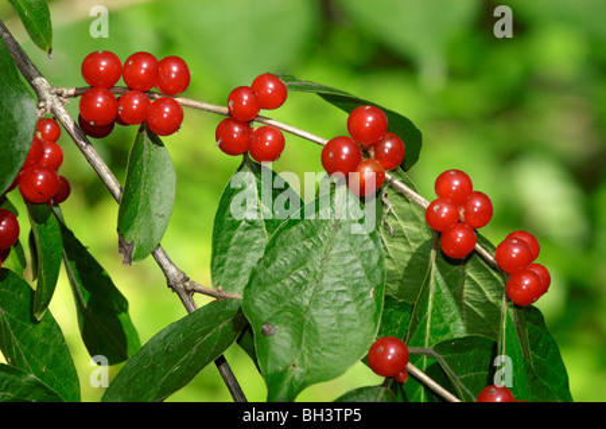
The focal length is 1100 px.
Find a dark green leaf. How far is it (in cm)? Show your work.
Position in the image: (315, 293)
Edge pixels: (286, 398), (345, 186)
Size in the image = sqrt((345 - 286)^2 + (398 - 186)^2) = 220 px
True size ≈ 3.7 cm
Depth = focal length * true size / size in the image = 1100 * 3.7 / 220 = 18.5 cm
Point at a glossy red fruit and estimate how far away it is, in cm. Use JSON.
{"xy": [388, 357], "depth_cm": 18.7}
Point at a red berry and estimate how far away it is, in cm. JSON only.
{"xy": [366, 124], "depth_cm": 20.0}
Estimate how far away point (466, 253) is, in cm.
20.3
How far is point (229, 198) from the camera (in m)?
0.211
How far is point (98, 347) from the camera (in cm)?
22.5
